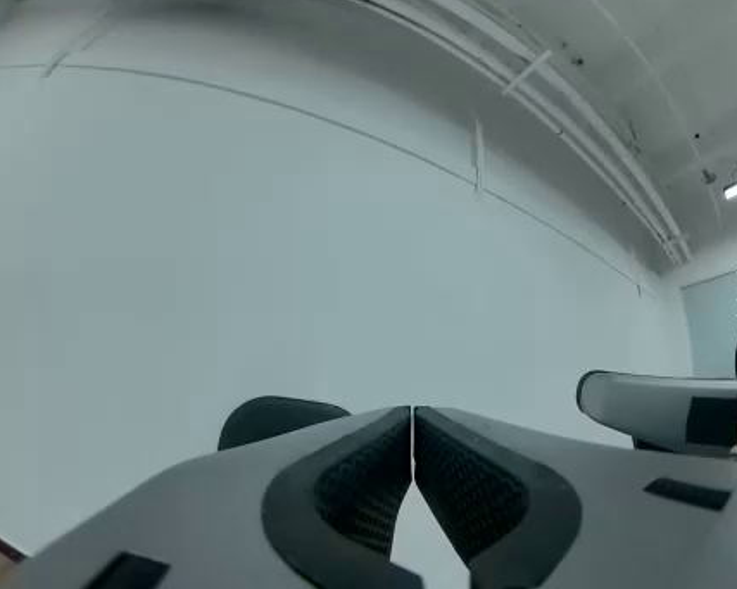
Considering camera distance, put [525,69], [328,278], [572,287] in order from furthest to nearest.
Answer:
[572,287], [525,69], [328,278]

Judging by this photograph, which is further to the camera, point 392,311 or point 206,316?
point 392,311

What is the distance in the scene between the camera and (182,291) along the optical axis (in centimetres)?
72.0

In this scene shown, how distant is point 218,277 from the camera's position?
30.09 inches

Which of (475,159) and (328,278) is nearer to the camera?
(328,278)

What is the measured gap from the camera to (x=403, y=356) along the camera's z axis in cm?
90.3

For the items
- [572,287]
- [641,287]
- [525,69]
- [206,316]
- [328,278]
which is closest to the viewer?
[206,316]

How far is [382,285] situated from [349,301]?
5.36 inches

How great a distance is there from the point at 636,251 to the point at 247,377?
384.5cm

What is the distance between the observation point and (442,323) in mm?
987

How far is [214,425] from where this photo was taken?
2.197 ft

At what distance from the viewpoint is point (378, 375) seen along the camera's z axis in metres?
0.860

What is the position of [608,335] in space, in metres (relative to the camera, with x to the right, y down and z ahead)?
(1.775, 0.339, 1.457)

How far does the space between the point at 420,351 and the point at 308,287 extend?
455mm

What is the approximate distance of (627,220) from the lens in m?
2.231

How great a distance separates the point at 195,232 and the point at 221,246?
3.92 inches

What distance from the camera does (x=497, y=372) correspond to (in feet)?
3.367

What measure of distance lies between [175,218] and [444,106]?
1.523m

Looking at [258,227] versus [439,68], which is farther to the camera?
[439,68]

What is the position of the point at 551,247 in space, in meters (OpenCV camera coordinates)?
(1.151, -0.293, 1.386)

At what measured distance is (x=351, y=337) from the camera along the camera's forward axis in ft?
2.823

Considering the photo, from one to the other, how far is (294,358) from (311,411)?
0.549 ft

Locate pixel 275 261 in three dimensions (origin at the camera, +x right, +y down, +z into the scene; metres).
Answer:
(-0.302, -0.104, 0.833)
